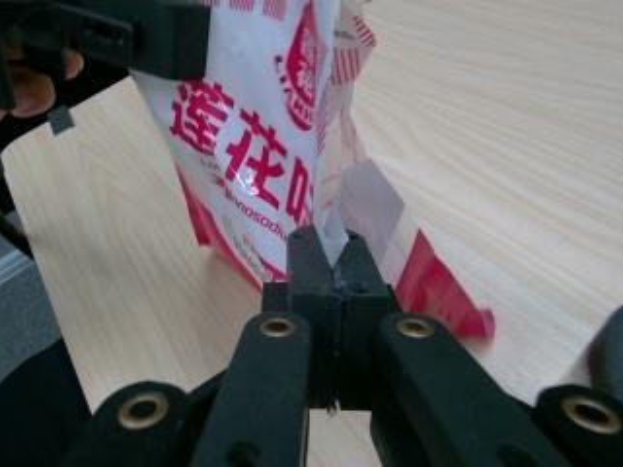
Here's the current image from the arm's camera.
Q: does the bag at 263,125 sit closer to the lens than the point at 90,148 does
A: yes
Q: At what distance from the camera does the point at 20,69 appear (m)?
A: 0.171 m
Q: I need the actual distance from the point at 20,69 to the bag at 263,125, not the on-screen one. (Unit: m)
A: 0.123 m
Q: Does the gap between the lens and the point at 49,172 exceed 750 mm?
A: no
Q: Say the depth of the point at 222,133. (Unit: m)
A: 0.137 m
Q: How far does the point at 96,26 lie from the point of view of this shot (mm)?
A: 118 mm
